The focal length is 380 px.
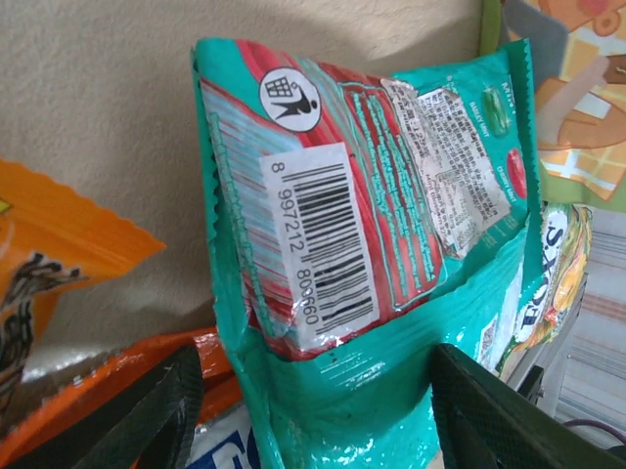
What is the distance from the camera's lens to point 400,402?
3.34 inches

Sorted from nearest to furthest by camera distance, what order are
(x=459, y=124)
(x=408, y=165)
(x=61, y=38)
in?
1. (x=61, y=38)
2. (x=408, y=165)
3. (x=459, y=124)

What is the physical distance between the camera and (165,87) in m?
0.079

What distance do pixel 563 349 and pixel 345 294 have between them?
647mm

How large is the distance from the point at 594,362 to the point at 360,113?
2.445ft

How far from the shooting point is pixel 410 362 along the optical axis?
0.275ft

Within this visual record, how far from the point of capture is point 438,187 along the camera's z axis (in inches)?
3.78

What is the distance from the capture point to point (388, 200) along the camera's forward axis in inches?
3.21

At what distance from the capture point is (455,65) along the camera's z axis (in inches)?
4.89

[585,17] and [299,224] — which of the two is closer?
[299,224]

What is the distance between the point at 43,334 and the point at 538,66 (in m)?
0.176

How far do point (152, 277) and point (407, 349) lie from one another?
59mm

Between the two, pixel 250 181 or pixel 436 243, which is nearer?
pixel 250 181

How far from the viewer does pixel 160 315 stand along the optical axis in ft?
0.298

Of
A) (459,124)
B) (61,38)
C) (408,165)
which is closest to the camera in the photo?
(61,38)

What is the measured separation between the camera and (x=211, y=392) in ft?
0.319

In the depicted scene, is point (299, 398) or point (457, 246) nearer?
point (299, 398)

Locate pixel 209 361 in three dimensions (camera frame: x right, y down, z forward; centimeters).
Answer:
(-2.5, 3.3, 9.6)

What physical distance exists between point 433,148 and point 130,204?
75 millimetres

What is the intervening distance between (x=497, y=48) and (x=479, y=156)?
0.053 meters

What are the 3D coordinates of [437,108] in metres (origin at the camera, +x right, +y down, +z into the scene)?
(0.038, -0.036, 0.111)

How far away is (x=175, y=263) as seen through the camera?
0.090 m

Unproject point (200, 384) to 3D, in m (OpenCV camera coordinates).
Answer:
(-0.026, 0.036, 0.090)
